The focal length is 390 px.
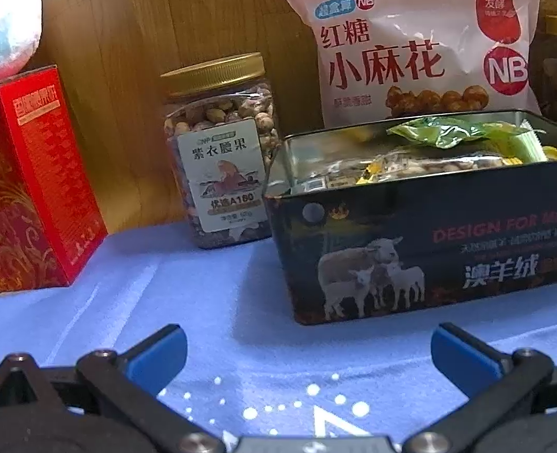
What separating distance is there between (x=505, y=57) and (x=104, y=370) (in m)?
0.343

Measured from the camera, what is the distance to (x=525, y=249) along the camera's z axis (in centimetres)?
19.2

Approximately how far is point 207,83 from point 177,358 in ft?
0.750

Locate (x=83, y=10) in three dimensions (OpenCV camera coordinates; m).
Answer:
(-0.213, -0.230, 0.333)

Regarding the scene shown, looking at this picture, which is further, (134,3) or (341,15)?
(134,3)

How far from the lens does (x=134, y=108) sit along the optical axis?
0.385m

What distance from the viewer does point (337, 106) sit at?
32.6 centimetres

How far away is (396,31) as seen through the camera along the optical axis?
27.6cm

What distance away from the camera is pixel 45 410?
0.061 metres

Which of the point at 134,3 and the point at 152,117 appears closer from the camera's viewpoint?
the point at 134,3

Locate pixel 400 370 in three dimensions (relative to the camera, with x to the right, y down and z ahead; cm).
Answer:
(5.9, 7.1, 17.5)

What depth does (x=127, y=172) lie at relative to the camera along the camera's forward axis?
1.376 feet

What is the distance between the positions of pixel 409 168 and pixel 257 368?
13.8cm

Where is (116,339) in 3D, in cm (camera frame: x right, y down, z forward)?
(-11.0, 7.4, 23.9)

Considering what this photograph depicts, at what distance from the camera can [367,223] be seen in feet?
0.637

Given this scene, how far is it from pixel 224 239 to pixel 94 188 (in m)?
0.194

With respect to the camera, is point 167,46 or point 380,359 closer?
point 380,359

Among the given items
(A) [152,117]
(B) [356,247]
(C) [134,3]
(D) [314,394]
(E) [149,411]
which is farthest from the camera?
(A) [152,117]

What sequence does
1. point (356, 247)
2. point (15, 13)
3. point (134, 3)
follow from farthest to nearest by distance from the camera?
point (134, 3)
point (15, 13)
point (356, 247)

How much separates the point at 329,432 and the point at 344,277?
0.085 meters

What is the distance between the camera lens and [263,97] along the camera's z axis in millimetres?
305

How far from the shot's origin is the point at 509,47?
0.263 metres

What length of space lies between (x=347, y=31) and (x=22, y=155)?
0.960ft
